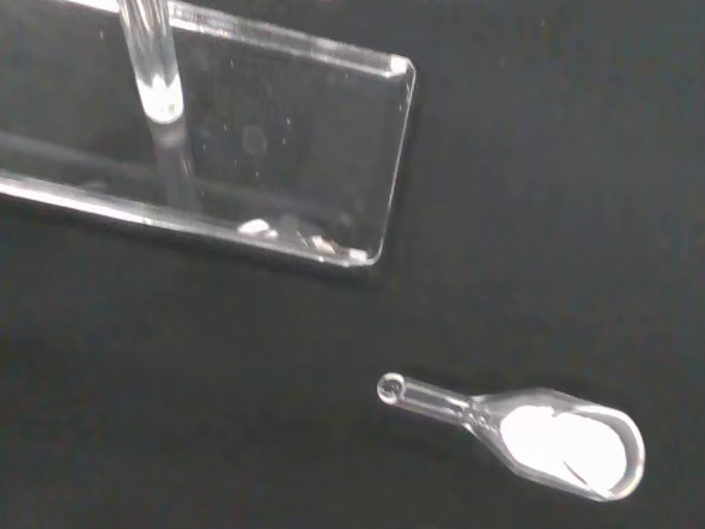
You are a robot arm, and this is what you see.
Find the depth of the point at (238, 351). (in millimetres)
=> about 337 mm
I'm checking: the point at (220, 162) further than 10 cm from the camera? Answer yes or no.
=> yes
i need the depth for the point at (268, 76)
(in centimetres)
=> about 37.1 cm
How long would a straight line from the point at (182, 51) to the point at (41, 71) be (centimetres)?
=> about 5.7 cm
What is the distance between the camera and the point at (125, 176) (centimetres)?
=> about 35.1 cm
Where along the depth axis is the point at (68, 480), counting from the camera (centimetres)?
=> about 31.7 cm
